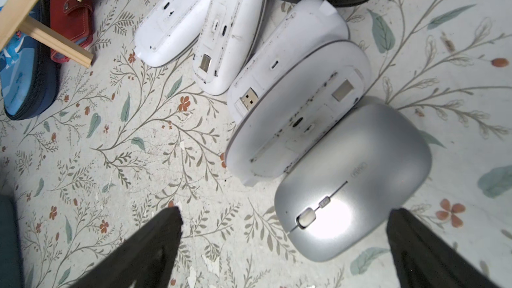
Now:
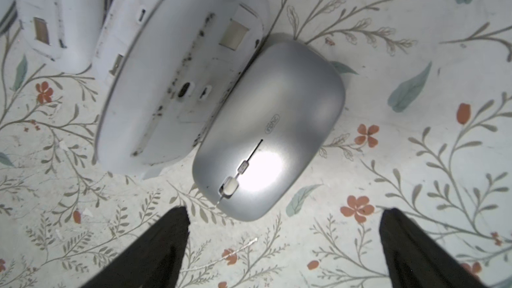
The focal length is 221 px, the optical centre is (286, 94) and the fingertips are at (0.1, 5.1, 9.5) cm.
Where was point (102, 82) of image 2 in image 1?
[232, 104]
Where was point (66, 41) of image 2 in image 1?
[219, 72]
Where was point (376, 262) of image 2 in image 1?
out of view
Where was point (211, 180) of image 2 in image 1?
[292, 206]
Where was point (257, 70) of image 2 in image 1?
[352, 122]
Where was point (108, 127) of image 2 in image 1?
[242, 135]
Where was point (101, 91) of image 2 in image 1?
[223, 111]
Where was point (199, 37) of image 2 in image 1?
[323, 87]
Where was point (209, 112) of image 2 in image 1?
[305, 146]
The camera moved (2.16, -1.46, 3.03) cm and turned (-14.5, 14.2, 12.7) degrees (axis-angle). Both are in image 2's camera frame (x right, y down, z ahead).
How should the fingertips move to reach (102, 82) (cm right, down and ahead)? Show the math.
Same point in image 1: (232, 104)
Lens distortion: small
With the camera's turn undone = (232, 104) rotated by (14.5, -14.2, -12.7) degrees = (165, 66)
Shift in x = 165 - 102 = 63 px
Pixels from centre = 165 - 286 = -121 px
Depth = (focal length · move right - pixels from centre · move ahead) / shift = (221 · 2.16 - (-121) · 3.03) / 63 = (477.36 - (-366.63)) / 63 = 843.99 / 63 = 13.4 cm
Right of the camera = (x - centre x) · depth / focal length = (102 - 286) · 13.4 / 221 = -11.2 cm
Down from the camera = (y - centre y) · depth / focal length = (82 - 94) · 13.4 / 221 = -0.7 cm
From the fingertips = (right, down, depth) - fingertips = (-11.2, -0.7, 13.4) - (0.1, 5.1, 9.5) = (-11.3, -5.8, 3.9) cm
Would the fingertips close on that exact spot? no
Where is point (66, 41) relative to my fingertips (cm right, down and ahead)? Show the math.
Same point in image 1: (219, 72)
Lens distortion: small
With the camera's turn undone = (219, 72) rotated by (14.5, -14.2, -12.7) degrees = (136, 32)
Shift in x = 136 - 66 = 70 px
Pixels from centre = 136 - 286 = -150 px
Depth = (focal length · move right - pixels from centre · move ahead) / shift = (221 · 2.16 - (-150) · 3.03) / 70 = (477.36 - (-454.5)) / 70 = 931.86 / 70 = 13.3 cm
Right of the camera ≈ -13.2 cm
Down from the camera ≈ -2.9 cm
From the fingertips = (right, down, depth) - fingertips = (-13.2, -2.9, 13.3) - (0.1, 5.1, 9.5) = (-13.3, -8.0, 3.8) cm
Would the fingertips close on that exact spot? no
